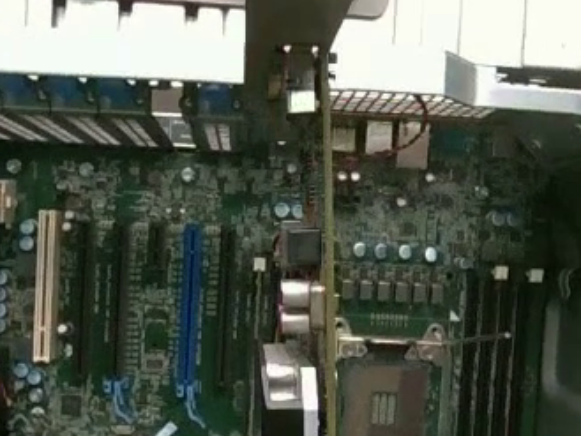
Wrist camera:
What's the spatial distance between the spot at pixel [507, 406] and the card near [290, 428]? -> About 313 mm, straight-line.
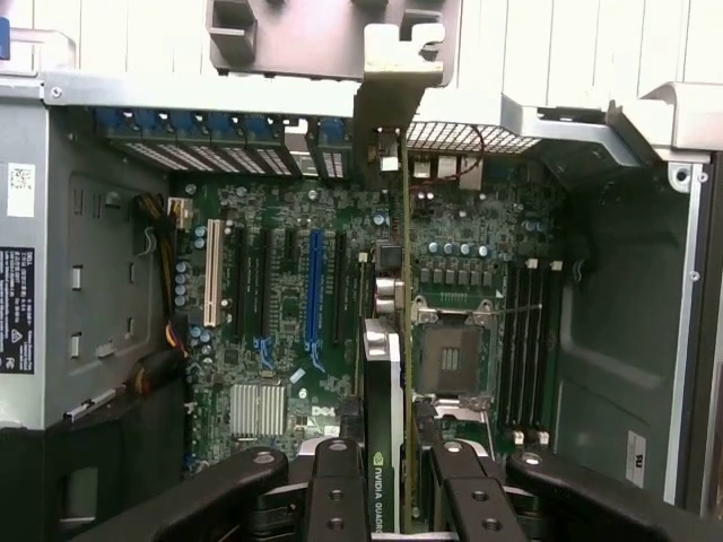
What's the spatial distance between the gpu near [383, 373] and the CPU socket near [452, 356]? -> About 252 mm, straight-line.
